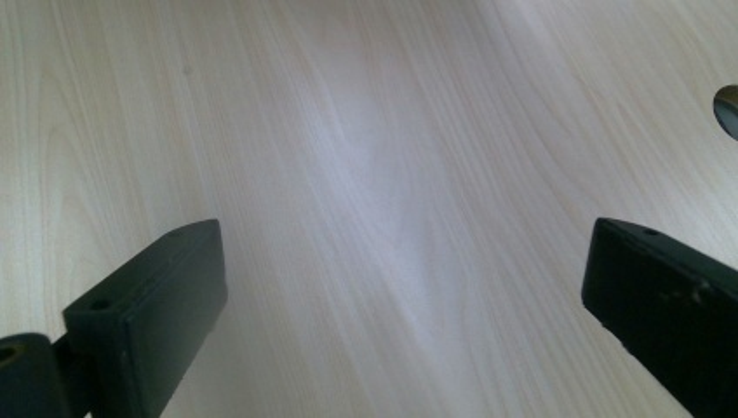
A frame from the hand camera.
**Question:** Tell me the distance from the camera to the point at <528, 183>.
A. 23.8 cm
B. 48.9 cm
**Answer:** A.

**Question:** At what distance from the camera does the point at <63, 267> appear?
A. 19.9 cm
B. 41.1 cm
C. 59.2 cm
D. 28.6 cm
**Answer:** A.

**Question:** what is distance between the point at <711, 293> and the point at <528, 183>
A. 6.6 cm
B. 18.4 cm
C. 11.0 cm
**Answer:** B.

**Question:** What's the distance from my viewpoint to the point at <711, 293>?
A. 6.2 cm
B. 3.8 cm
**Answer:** A.

